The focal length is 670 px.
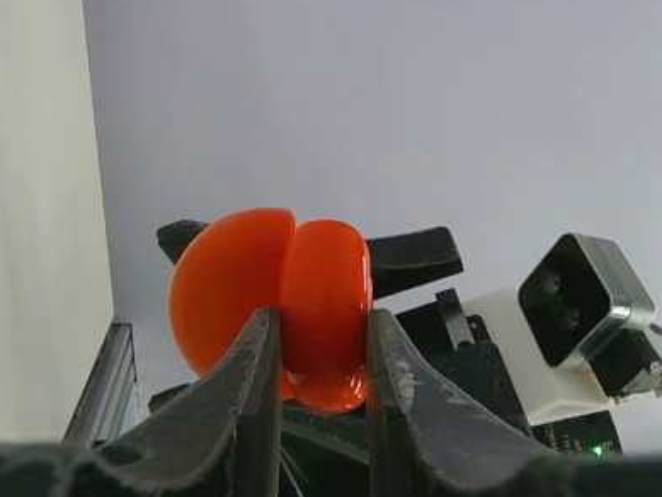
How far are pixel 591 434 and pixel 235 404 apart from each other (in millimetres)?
242

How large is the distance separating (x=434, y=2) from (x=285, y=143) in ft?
0.74

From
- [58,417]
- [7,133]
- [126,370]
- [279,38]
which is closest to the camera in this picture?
[7,133]

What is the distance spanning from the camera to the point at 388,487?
0.278 ft

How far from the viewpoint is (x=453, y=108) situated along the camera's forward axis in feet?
2.48

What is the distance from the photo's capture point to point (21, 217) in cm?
43.0

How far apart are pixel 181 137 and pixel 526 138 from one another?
0.40 metres

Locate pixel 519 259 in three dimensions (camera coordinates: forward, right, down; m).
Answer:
(0.834, 0.237, 0.014)

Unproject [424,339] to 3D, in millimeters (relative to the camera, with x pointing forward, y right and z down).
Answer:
(283, 40, 39)

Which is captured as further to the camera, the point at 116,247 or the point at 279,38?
the point at 116,247

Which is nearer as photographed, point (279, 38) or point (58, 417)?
point (58, 417)

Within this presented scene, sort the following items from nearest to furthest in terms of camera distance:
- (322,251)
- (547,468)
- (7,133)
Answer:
(547,468), (322,251), (7,133)

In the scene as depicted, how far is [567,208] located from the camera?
0.82 metres

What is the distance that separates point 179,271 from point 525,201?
27.84 inches

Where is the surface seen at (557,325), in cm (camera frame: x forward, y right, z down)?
(26.3, 8.9, 3.1)

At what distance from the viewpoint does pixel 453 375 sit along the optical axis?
0.25 m

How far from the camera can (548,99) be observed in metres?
0.77

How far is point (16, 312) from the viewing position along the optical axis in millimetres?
414

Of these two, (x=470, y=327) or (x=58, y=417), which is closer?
(x=470, y=327)

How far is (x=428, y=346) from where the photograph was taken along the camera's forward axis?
28.0 centimetres

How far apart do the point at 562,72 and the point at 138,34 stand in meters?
0.47

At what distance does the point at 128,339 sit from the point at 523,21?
57.9cm

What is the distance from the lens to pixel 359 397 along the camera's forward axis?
0.481 ft
